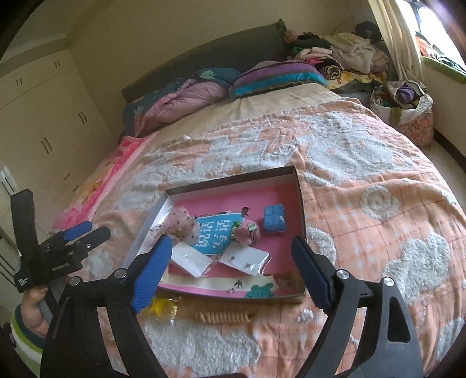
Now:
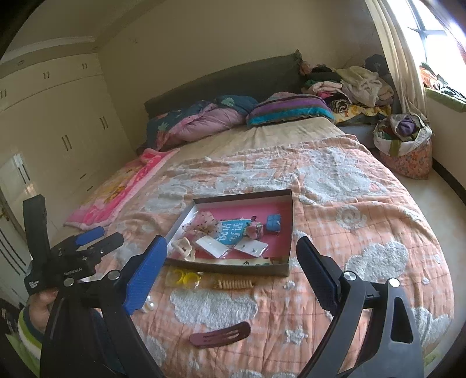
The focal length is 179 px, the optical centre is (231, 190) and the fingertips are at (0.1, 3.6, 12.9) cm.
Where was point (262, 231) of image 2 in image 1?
[259, 232]
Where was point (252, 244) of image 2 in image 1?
[245, 254]
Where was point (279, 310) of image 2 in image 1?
[291, 354]
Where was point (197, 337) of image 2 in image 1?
out of view
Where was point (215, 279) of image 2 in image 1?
[196, 310]
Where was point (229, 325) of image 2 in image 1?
[222, 372]
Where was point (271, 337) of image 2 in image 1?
out of view
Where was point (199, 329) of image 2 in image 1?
[184, 374]
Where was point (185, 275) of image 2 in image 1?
[156, 302]
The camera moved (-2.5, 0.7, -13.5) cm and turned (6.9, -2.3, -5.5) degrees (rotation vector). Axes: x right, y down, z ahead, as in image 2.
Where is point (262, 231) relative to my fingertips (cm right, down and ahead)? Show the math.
Match in image 1: (259, 232)
Lens distortion: small
Corrected for the turn = (259, 232) rotated by (-6.9, 2.3, 5.5) degrees = (262, 259)
Shift in y = 259 − 231 = 28 px
Pixels from centre = 259 − 190 = 69 px
Depth = (focal length × move down − pixels from centre × move ahead) ÷ shift = (179 × 0.7 − 69 × (-13.5)) ÷ 28 = (125.3 − (-931.5)) ÷ 28 = 1056.8 ÷ 28 = 37.7 cm
Right of the camera ≈ 6.7 cm
Down from the camera ≈ 8.8 cm
Offset = (right, down, depth) − fingertips = (6.7, 8.8, 37.7) − (0.1, 3.6, 12.9) = (6.6, 5.2, 24.8) cm
Between the fingers? no
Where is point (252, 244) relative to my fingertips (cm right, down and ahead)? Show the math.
Match in image 1: (245, 254)
Lens distortion: small
Corrected for the turn = (245, 254) rotated by (-6.9, 2.3, 5.5) degrees = (246, 281)
Shift in y = 281 − 244 = 37 px
Pixels from centre = 281 − 190 = 91 px
Depth = (focal length × move down − pixels from centre × move ahead) ÷ shift = (179 × 0.7 − 91 × (-13.5)) ÷ 37 = (125.3 − (-1228.5)) ÷ 37 = 1353.8 ÷ 37 = 36.6 cm
Right of the camera ≈ 4.4 cm
Down from the camera ≈ 11.3 cm
Offset = (right, down, depth) − fingertips = (4.4, 11.3, 36.6) − (0.1, 3.6, 12.9) = (4.3, 7.7, 23.7) cm
Between the fingers? no
